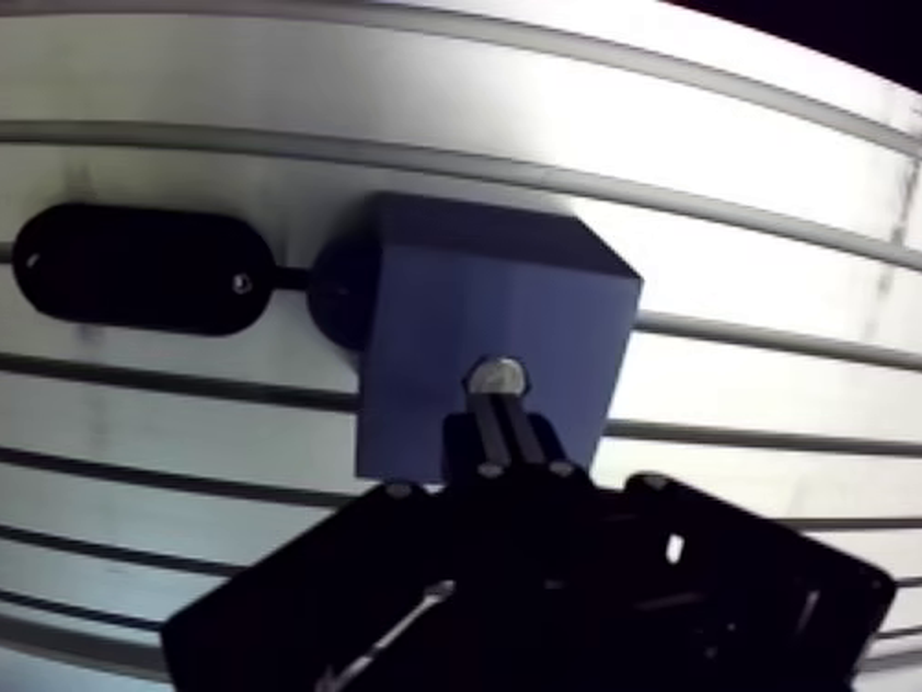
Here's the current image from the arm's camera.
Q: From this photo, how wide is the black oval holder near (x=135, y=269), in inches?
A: 1.8 in wide.
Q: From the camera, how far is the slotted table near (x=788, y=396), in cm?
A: Around 28.1 cm.
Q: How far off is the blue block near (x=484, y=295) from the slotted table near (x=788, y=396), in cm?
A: My estimate is 18.8 cm.
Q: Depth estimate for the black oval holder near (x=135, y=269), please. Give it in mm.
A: Approximately 247 mm.
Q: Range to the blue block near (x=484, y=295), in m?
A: Roughly 0.190 m.
